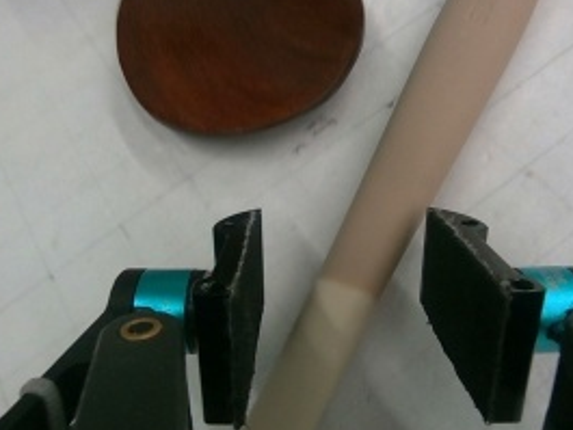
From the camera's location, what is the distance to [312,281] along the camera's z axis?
0.118 m

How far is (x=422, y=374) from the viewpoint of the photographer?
103 millimetres

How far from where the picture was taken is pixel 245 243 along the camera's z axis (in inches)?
3.14

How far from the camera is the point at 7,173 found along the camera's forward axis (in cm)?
15.6

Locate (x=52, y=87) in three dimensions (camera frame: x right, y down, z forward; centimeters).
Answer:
(-8.3, -4.5, 16.9)

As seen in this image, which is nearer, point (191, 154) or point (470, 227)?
point (470, 227)

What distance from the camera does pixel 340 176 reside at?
0.423ft

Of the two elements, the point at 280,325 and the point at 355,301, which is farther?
the point at 280,325

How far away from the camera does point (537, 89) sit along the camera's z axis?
0.127 metres

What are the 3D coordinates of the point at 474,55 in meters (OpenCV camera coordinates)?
(0.042, -0.035, 0.104)

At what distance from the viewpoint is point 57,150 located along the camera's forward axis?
0.155 m

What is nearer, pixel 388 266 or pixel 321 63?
pixel 388 266

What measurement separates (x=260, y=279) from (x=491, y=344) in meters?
0.044

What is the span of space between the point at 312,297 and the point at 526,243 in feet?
0.183

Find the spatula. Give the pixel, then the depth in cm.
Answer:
(401,178), 9.6 cm

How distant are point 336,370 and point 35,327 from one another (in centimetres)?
8.8

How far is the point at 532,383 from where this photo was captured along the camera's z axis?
95 millimetres

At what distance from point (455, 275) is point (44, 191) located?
0.418 ft
